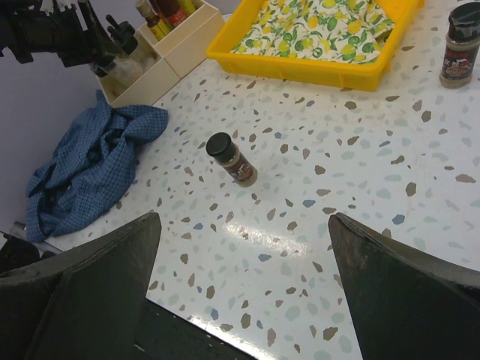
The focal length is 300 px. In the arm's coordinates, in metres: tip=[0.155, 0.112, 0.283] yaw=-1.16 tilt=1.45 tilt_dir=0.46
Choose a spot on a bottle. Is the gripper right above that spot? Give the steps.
Bottle: pixel (462, 37)
Where the gripper would land: (340, 306)
Gap right in the image ≈ 0.211 m
Gap up in the image ≈ 0.278 m
Image right, in the arm's axes = (cos(yaw), sin(yaw)) = (cos(-1.16), sin(-1.16)) = (0.399, -0.917)
Image up, in the arm's axes = (-sin(yaw), cos(yaw)) = (0.917, 0.399)
Move = gap right × image right + gap up × image up = 0.211 × (0.399, -0.917) + 0.278 × (0.917, 0.399) = (0.339, -0.083) m
New position = tip + move = (0.155, 0.112) + (0.339, -0.083) = (0.494, 0.029) m
Length of the move = √(0.339² + (-0.083)²) = 0.349 m
Lined up (within 0.02 m)? 0.349 ≥ 0.02, so no
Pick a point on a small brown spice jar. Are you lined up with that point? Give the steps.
Small brown spice jar: pixel (226, 153)
Where the gripper would land: (340, 306)
Gap right in the image ≈ -0.107 m
Gap up in the image ≈ 0.195 m
Image right, in the arm's axes = (cos(yaw), sin(yaw)) = (cos(-1.16), sin(-1.16)) = (0.399, -0.917)
Image up, in the arm's axes = (-sin(yaw), cos(yaw)) = (0.917, 0.399)
Move = gap right × image right + gap up × image up = -0.107 × (0.399, -0.917) + 0.195 × (0.917, 0.399) = (0.136, 0.176) m
New position = tip + move = (0.155, 0.112) + (0.136, 0.176) = (0.291, 0.288) m
Length of the move = √(0.136² + 0.176²) = 0.222 m
Lined up (within 0.02 m)? 0.222 ≥ 0.02, so no
